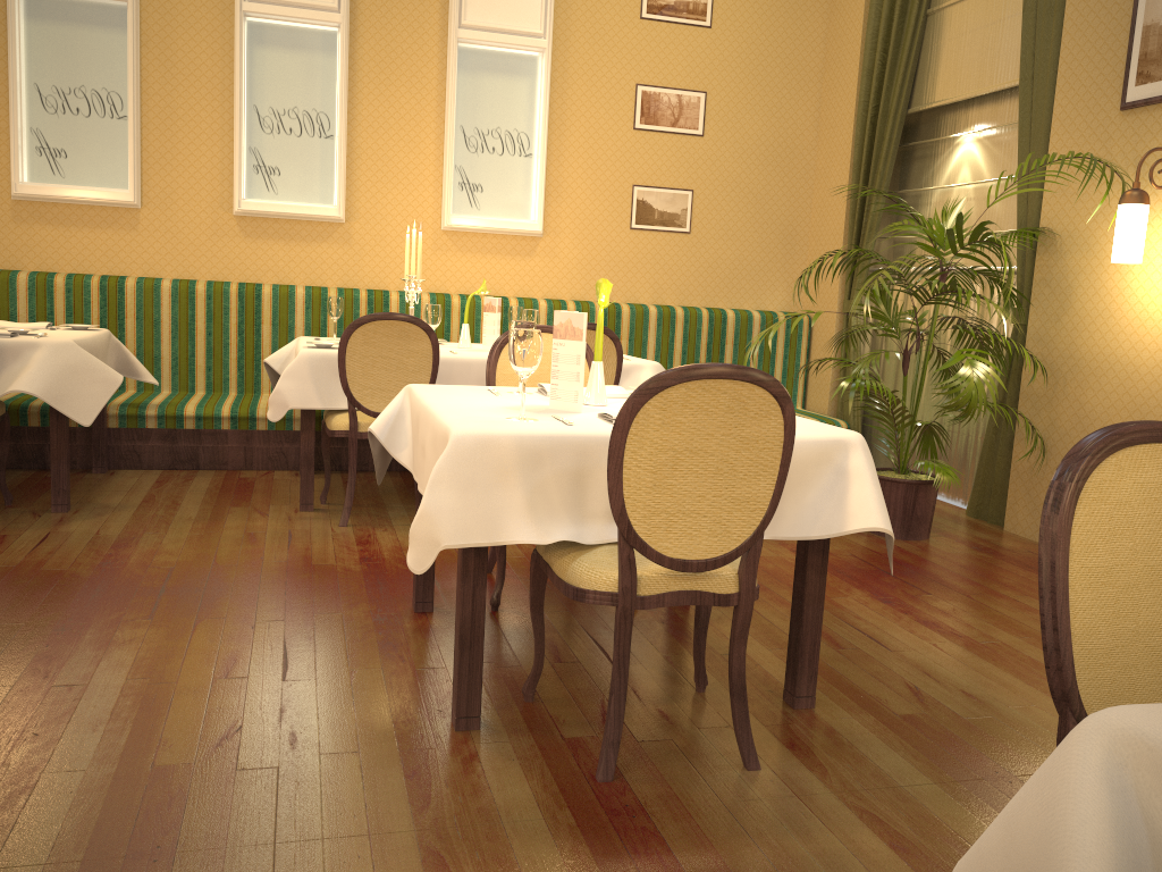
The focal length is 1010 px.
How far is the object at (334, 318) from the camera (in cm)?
537.0
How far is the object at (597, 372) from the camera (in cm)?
301.2
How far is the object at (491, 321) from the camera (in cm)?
523.4
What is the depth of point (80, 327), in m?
5.048
